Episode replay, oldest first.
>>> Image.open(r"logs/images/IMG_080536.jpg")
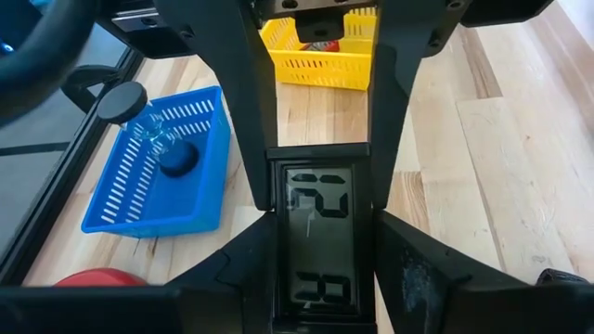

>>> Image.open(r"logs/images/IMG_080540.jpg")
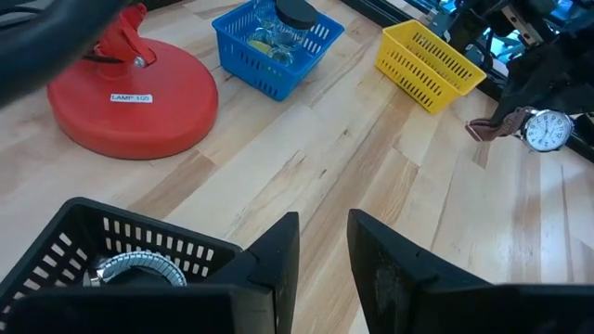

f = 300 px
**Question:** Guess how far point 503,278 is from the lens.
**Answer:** Approx. 322 mm

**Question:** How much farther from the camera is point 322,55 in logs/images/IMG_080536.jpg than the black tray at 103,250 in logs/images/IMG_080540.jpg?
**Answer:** 90 mm

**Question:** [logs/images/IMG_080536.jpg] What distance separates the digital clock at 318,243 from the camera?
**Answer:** Approx. 97 mm

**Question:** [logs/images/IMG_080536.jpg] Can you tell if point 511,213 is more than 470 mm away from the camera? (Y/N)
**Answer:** N

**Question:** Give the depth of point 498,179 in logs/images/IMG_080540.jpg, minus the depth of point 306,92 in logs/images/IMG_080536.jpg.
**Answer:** 61 mm

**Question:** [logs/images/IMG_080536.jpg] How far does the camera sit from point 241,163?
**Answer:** Approx. 325 mm

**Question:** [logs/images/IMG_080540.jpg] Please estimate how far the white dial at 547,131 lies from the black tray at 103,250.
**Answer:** Approx. 384 mm

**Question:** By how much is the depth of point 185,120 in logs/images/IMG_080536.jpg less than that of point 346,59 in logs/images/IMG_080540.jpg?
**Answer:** 131 mm

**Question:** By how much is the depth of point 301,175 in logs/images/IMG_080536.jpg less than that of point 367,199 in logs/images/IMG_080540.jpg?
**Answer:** 226 mm

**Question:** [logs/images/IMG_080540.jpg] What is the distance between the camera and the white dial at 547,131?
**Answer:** Approx. 274 mm

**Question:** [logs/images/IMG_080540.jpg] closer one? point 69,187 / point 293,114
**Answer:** Point 69,187

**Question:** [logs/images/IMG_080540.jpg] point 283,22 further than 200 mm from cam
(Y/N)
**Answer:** Y

